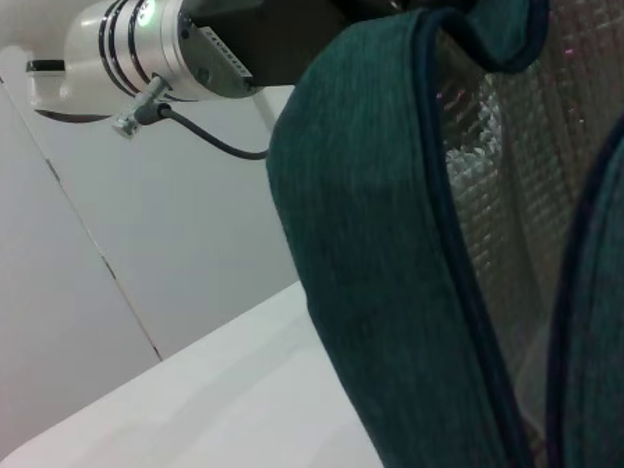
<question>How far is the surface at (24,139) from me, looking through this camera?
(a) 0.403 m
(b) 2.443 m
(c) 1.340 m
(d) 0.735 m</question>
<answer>(c) 1.340 m</answer>
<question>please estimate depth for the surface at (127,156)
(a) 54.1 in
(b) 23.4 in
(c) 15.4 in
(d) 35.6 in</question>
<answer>(a) 54.1 in</answer>
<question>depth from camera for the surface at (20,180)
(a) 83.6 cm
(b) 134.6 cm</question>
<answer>(b) 134.6 cm</answer>
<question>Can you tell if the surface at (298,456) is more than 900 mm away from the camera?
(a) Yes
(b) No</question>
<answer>(b) No</answer>
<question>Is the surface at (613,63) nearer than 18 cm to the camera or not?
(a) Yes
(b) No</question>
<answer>(b) No</answer>
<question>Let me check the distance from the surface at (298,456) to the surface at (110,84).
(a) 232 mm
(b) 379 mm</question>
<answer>(a) 232 mm</answer>
